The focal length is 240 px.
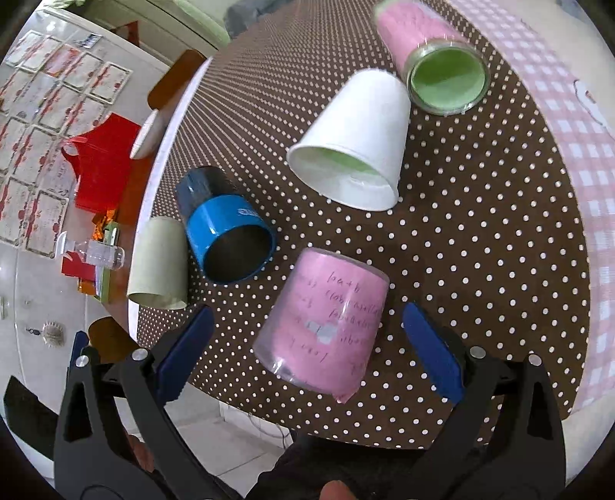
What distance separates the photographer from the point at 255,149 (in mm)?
261

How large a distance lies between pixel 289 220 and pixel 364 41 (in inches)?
9.75

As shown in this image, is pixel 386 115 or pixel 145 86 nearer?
pixel 386 115

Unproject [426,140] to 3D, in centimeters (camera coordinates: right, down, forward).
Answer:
(9.0, -7.4, 15.5)

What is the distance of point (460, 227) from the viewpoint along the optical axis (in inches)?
5.16

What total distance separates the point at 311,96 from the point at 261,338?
244 mm

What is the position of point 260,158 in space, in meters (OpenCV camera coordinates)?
(-0.053, -0.089, 0.251)

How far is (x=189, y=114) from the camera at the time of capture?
456mm

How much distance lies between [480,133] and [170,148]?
56.7 centimetres

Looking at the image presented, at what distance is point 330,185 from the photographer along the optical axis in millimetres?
179

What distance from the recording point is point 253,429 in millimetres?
1058

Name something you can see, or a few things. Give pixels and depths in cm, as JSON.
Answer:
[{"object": "pink cup", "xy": [322, 327], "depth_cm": 10.8}]

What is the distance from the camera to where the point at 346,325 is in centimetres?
10.8

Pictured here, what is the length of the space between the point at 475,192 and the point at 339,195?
102mm

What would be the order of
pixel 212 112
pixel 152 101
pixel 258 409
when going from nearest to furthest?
pixel 258 409 → pixel 212 112 → pixel 152 101

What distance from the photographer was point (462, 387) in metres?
0.054

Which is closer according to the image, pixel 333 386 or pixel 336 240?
pixel 333 386

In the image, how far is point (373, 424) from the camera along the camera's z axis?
0.123 m
